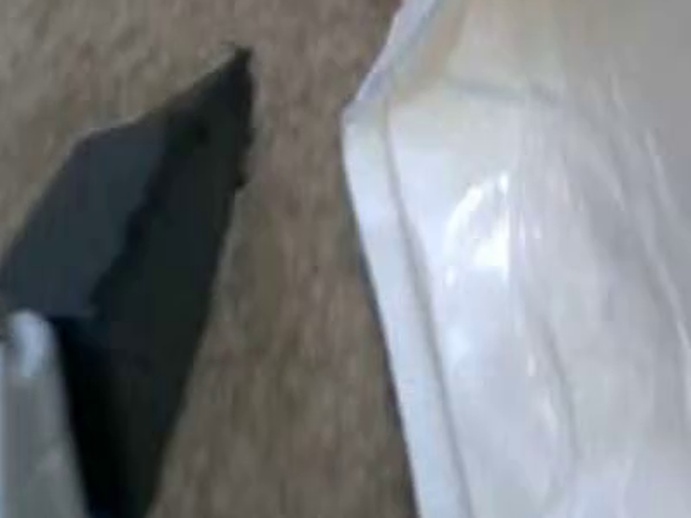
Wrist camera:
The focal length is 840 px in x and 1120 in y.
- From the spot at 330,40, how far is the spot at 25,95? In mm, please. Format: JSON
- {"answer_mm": 44}
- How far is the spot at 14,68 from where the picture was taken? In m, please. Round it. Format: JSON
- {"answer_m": 0.12}
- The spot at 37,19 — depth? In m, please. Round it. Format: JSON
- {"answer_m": 0.12}
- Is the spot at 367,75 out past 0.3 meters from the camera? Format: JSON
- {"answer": false}
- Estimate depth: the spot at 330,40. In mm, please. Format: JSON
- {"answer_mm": 130}
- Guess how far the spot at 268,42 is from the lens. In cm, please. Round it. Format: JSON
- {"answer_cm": 13}
